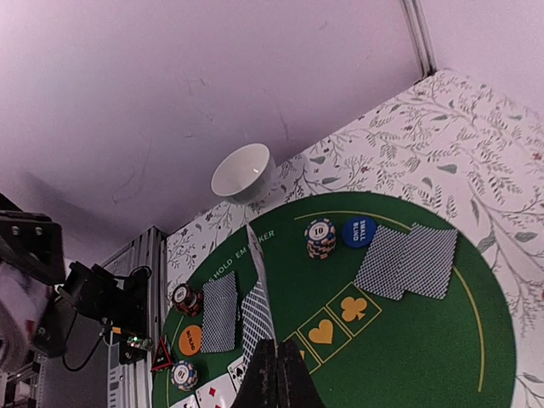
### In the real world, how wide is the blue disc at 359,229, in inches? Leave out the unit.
1.7

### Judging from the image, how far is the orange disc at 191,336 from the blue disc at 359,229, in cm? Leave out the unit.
28.4

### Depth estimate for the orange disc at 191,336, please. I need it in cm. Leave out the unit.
38.4

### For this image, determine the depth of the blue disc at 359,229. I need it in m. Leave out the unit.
0.367

